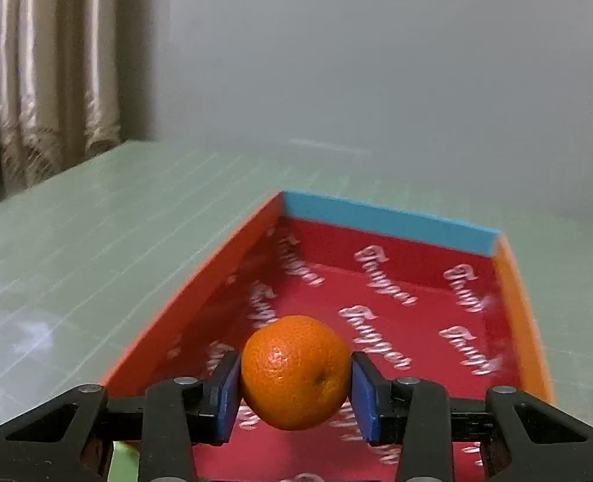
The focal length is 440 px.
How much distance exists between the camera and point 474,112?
0.539 m

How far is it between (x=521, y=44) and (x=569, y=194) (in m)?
0.216

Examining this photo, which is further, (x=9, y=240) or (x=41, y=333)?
(x=9, y=240)

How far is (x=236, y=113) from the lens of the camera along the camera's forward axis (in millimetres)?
657

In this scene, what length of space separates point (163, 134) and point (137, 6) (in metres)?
0.236

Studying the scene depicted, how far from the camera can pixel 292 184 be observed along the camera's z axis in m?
0.523

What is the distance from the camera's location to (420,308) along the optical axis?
0.303 meters

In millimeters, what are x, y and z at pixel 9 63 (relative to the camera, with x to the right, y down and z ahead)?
(-458, -289, 550)

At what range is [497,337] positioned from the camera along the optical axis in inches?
9.78

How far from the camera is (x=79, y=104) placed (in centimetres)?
65.1

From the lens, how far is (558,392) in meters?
0.232

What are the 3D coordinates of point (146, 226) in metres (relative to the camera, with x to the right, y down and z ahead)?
(-0.140, -0.014, 0.391)

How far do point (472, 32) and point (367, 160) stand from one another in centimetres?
23.9

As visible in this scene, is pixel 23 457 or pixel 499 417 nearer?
pixel 23 457

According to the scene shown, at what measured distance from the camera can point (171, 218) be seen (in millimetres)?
413

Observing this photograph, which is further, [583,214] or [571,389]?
[583,214]

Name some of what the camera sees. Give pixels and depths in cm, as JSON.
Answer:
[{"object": "orange", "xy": [295, 372], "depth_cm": 12.3}, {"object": "red-lined box", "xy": [414, 315], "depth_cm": 29.7}]

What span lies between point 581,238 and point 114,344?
510 millimetres
